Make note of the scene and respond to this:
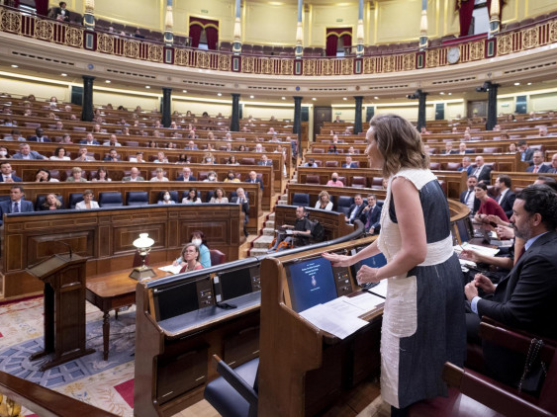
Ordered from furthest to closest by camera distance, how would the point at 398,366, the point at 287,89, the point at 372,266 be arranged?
the point at 287,89, the point at 372,266, the point at 398,366

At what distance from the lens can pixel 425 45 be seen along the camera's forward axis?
1188 cm

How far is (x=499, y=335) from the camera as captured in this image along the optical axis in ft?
4.40

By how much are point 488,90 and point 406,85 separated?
2442mm

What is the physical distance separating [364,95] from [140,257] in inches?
437

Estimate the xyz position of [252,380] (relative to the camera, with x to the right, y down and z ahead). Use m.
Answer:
(-0.11, 0.73, 1.55)

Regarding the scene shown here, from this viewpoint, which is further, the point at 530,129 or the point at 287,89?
the point at 287,89

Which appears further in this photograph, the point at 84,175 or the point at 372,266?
the point at 84,175

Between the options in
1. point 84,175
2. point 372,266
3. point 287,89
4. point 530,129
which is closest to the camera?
point 372,266

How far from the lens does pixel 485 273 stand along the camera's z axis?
6.96 ft

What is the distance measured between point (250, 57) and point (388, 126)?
1272 cm

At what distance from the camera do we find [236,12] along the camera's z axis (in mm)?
13200

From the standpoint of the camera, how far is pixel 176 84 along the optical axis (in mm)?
12367

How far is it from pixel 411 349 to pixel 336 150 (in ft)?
30.5

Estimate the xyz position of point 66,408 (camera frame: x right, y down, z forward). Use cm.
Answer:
(-48, 45, 84)

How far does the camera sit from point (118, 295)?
287 cm

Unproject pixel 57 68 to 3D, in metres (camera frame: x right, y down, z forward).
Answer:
(-6.25, -3.97, 10.53)

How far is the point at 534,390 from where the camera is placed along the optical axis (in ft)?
4.08

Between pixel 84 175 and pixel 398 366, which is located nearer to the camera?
pixel 398 366

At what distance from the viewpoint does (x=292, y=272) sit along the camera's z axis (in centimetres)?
148

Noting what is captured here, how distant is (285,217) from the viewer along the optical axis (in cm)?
630

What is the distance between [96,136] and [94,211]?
4.61 meters

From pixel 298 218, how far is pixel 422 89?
28.6 feet
